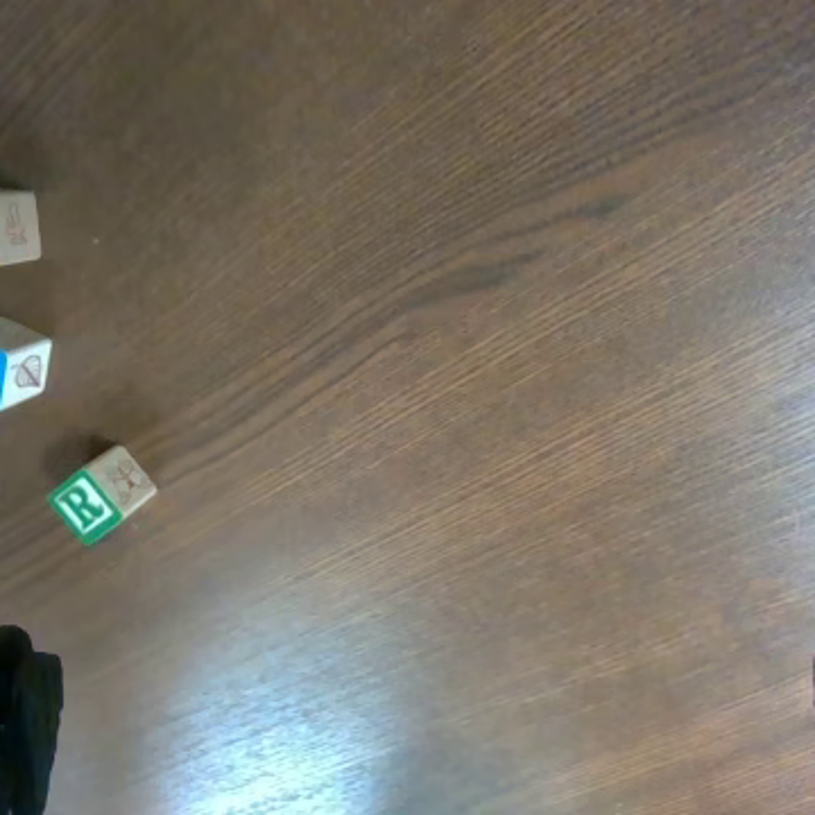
**Question:** Width of the cube at <103, 494> please. In mm, please. Roughly is fine.
**Answer:** Around 42 millimetres.

